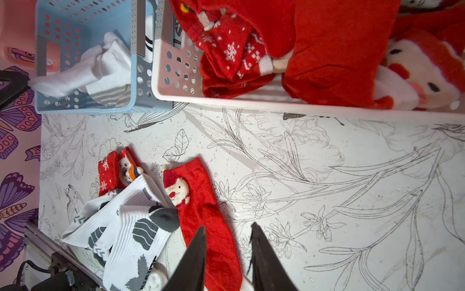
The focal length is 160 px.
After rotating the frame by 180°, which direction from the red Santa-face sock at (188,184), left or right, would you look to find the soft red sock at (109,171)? right
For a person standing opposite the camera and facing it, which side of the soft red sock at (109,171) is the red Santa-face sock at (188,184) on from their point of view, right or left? left
